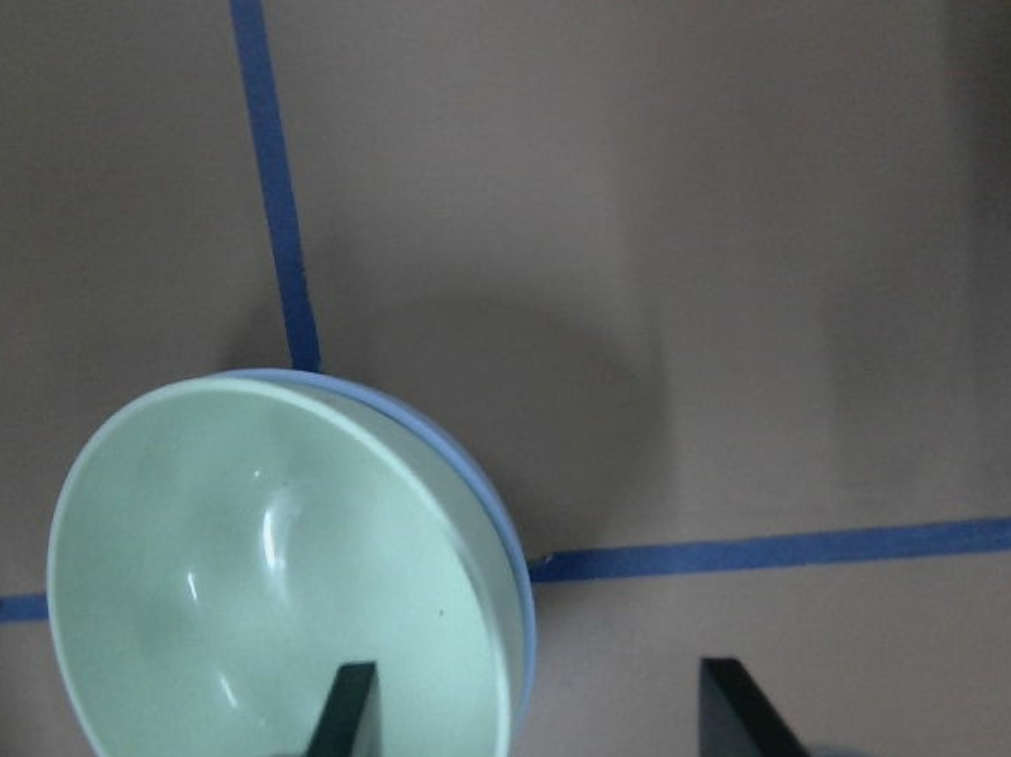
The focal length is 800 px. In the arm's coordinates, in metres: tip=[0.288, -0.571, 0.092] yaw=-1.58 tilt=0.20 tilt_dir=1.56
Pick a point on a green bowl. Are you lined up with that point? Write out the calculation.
Green bowl: at (261, 533)
Where the gripper would land: (575, 561)
Offset right in the image: about -0.096 m
Offset up in the image: about 0.011 m
Image right, in the arm's axes = (cos(yaw), sin(yaw)) = (cos(-1.58), sin(-1.58)) = (-0.009, -1.000)
Image up, in the arm's axes = (-sin(yaw), cos(yaw)) = (1.000, -0.009)
Move = offset right * image right + offset up * image up = -0.096 * (-0.009, -1.000) + 0.011 * (1.000, -0.009) = (0.012, 0.096) m
Goal = tip + move = (0.288, -0.571) + (0.012, 0.096) = (0.300, -0.475) m
Distance to move = sqrt(0.012^2 + 0.096^2) = 0.097 m
Lined up (within 0.02 m)? 0.097 >= 0.02, so no
